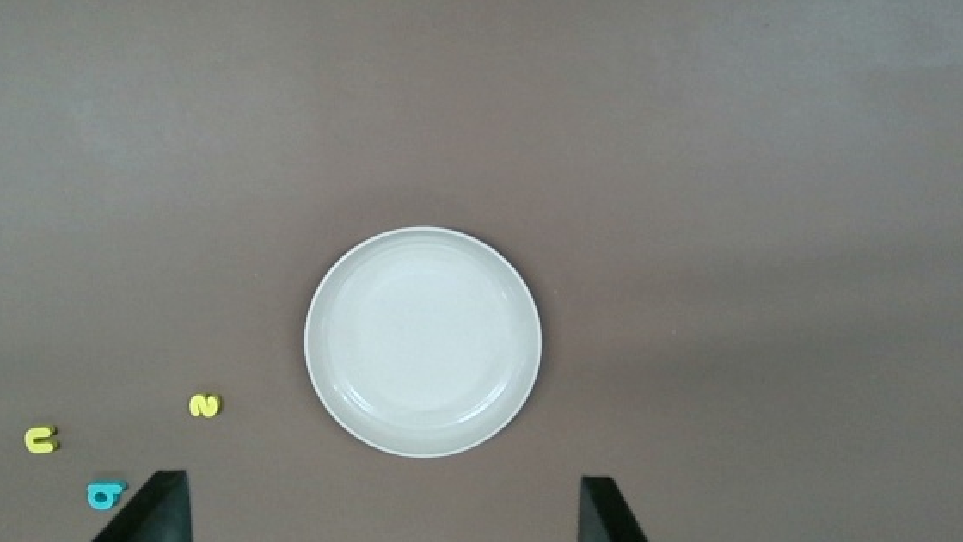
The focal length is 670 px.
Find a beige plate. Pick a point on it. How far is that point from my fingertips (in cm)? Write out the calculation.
Where the fingertips would meet: at (390, 491), depth: about 16.4 cm
Beige plate: at (425, 339), depth: about 57.6 cm
Forward = object depth - fingertip depth = 57.6 - 16.4 = 41.2 cm
Right of the fingertips: about 0.3 cm
Down from the fingertips: about 1.9 cm
Straight-line distance = sqrt(forward^2 + right^2 + down^2) = sqrt(41.2^2 + 0.3^2 + 1.9^2) = 41.2 cm
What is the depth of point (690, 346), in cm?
57.2
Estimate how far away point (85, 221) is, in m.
0.574
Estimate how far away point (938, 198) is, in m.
0.551
